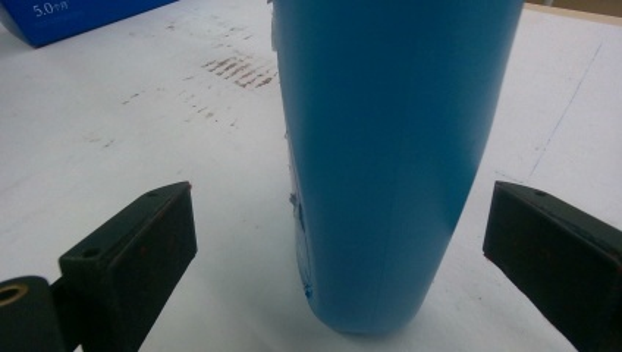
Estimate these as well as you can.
- please estimate depth for pixel (272, 250)
Report lengths in mm. Roughly is fine.
- 185 millimetres
- please estimate depth for pixel (35, 128)
Report lengths in mm. Roughly is fine.
- 288 millimetres
- please estimate depth for pixel (544, 129)
Report lengths in mm. Roughly is fine.
- 232 millimetres
- please estimate depth for pixel (165, 121)
Report lengths in mm. Roughly is fine.
- 277 millimetres
